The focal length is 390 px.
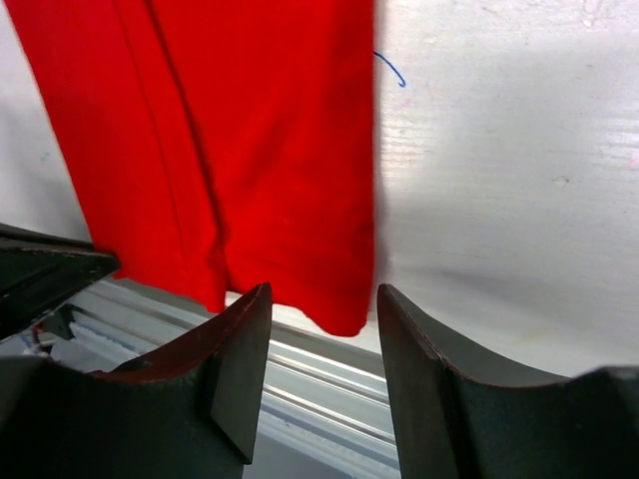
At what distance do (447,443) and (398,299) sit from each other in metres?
0.06

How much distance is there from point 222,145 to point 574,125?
0.462 ft

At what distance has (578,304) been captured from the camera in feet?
0.45

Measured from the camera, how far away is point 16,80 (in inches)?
9.87

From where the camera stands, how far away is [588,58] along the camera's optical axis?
0.11 meters

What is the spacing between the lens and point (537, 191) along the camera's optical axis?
0.13 metres

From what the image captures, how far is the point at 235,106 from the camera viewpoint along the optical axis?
0.560 ft

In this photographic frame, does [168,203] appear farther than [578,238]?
Yes

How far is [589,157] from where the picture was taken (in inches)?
4.64

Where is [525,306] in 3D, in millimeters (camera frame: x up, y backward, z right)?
(-23, -149, 75)

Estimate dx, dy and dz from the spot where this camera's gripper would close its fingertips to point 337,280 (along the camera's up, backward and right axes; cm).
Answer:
(0.2, -2.7, 0.6)

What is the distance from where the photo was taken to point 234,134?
178 millimetres

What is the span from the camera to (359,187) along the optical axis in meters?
0.16

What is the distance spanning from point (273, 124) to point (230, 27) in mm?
41

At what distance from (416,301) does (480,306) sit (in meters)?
0.03

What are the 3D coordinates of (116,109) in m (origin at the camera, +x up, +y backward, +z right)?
(0.073, -0.208, -0.113)

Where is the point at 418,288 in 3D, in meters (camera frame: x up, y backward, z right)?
(-0.019, -0.169, 0.039)

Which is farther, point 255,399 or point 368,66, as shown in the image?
point 368,66

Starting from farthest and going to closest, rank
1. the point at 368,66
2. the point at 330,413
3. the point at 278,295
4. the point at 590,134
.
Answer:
1. the point at 330,413
2. the point at 278,295
3. the point at 368,66
4. the point at 590,134

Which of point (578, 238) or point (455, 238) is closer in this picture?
point (578, 238)

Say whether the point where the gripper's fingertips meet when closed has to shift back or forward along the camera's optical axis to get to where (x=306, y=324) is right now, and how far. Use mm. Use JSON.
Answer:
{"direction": "forward", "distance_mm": 65}

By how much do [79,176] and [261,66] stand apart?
0.545ft

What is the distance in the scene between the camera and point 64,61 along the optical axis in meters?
0.21

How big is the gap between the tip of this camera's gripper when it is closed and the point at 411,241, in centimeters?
4.2

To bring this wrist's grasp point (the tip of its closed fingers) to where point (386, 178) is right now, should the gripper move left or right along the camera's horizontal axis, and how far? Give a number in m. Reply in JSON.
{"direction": "right", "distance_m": 0.025}

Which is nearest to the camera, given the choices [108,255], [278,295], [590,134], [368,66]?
[590,134]

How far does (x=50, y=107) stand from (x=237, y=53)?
0.15m
